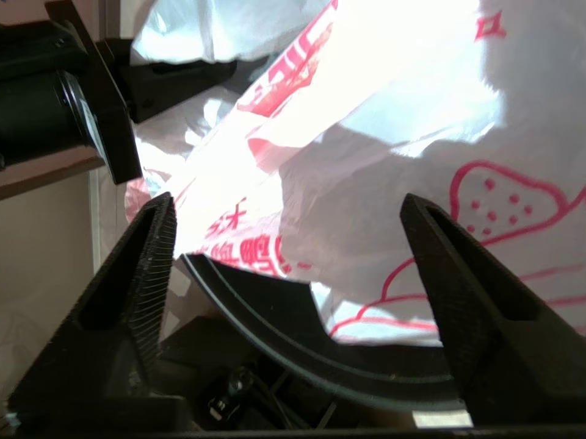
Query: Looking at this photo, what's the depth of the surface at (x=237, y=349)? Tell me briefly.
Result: The surface at (x=237, y=349) is at a depth of 55.5 centimeters.
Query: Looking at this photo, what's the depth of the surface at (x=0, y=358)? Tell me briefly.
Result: The surface at (x=0, y=358) is at a depth of 78.9 centimeters.
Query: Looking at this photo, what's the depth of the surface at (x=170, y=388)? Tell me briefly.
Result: The surface at (x=170, y=388) is at a depth of 45.4 centimeters.
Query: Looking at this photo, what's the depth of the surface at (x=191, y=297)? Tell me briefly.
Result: The surface at (x=191, y=297) is at a depth of 77.1 centimeters.
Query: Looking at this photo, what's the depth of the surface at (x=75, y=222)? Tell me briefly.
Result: The surface at (x=75, y=222) is at a depth of 80.0 centimeters.
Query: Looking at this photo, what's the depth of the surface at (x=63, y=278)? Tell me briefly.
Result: The surface at (x=63, y=278) is at a depth of 84.3 centimeters.
